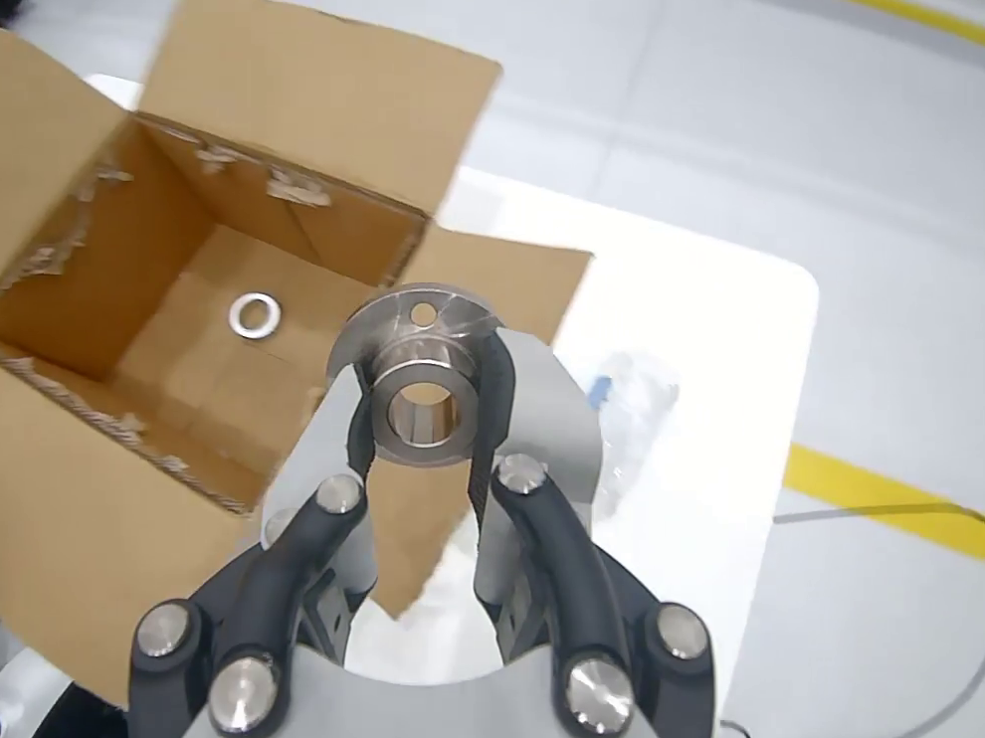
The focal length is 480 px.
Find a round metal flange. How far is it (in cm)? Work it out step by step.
Location: (415, 336)
Edges: (387, 459), (428, 284)
Apparent size = sqrt((428 - 387)**2 + (459 - 284)**2) = 180 px
True size ~ 5.0 cm
Distance from the camera = focal length * true size / apparent size = 480 * 5.0 / 180 = 13.3 cm
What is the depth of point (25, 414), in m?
0.313
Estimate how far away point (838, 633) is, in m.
0.828
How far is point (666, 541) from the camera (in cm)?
40.1
